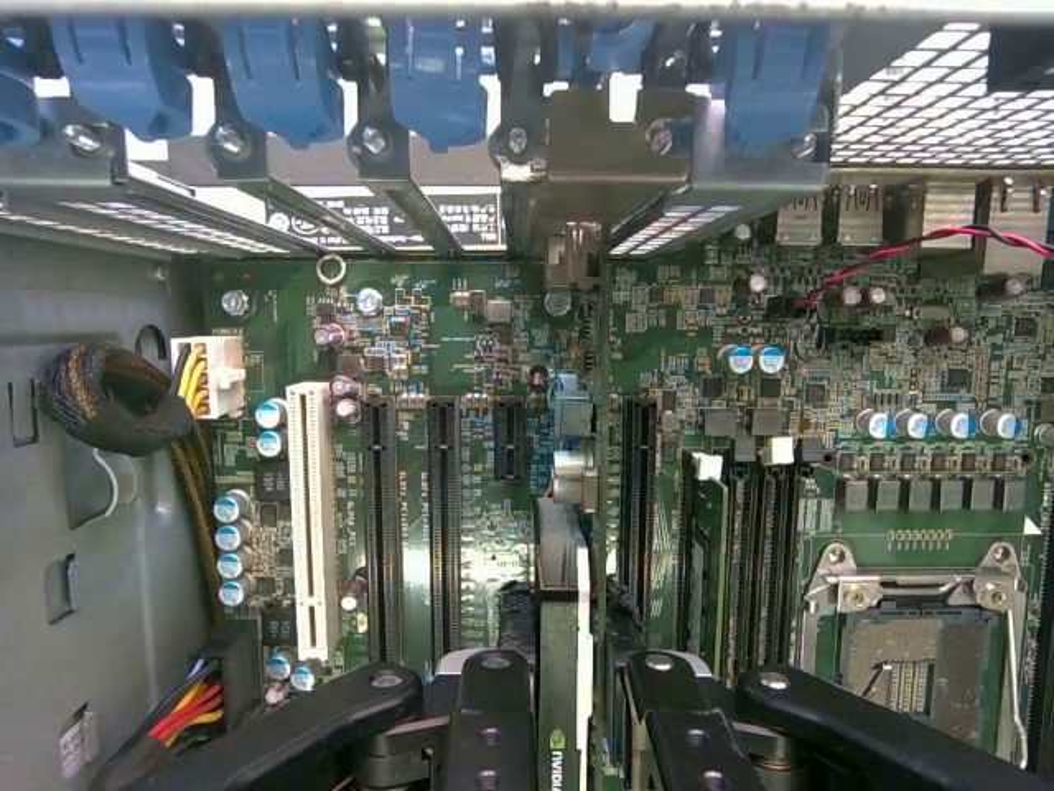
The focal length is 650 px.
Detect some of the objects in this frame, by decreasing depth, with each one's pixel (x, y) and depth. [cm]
- green motherboard: [858, 498], 20.6 cm
- black power connector: [236, 646], 19.7 cm
- white expansion slot: [308, 409], 19.3 cm
- white power connector: [219, 393], 18.5 cm
- black braided cable: [104, 396], 14.5 cm
- red and black wire: [982, 231], 14.3 cm
- blue plastic latch: [615, 46], 8.1 cm
- blue plastic latch: [435, 66], 7.8 cm
- blue plastic latch: [771, 74], 7.8 cm
- blue plastic latch: [130, 73], 7.7 cm
- blue plastic latch: [282, 73], 7.7 cm

